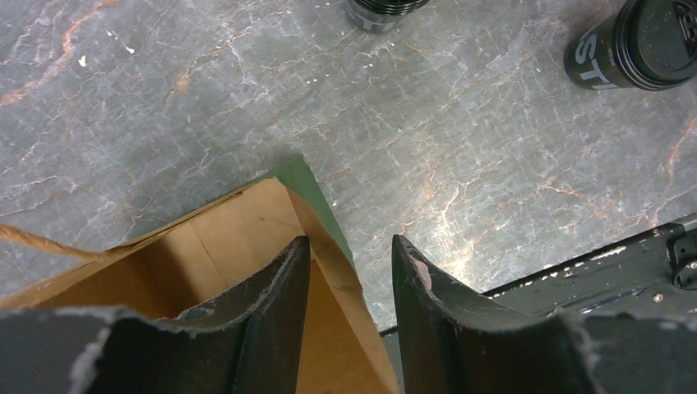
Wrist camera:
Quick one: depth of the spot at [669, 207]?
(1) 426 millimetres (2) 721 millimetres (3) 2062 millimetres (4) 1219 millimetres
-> 1
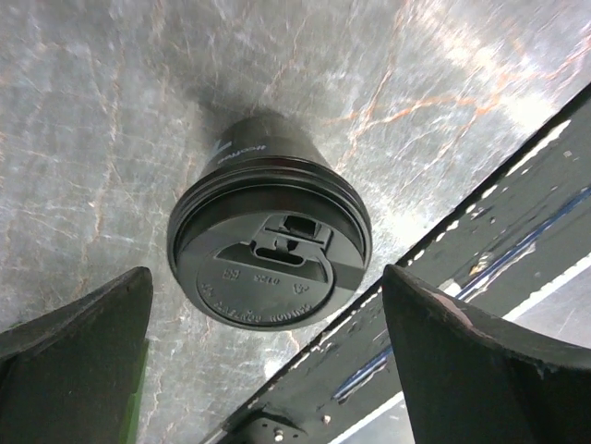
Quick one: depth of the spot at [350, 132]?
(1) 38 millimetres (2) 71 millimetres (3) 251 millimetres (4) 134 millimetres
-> 3
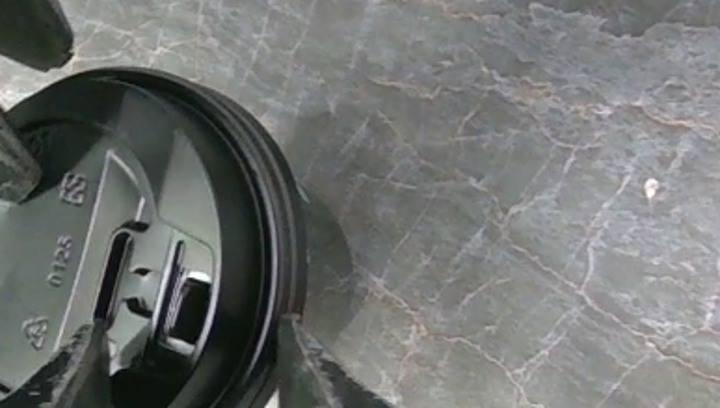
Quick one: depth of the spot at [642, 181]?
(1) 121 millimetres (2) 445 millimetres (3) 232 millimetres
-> 3
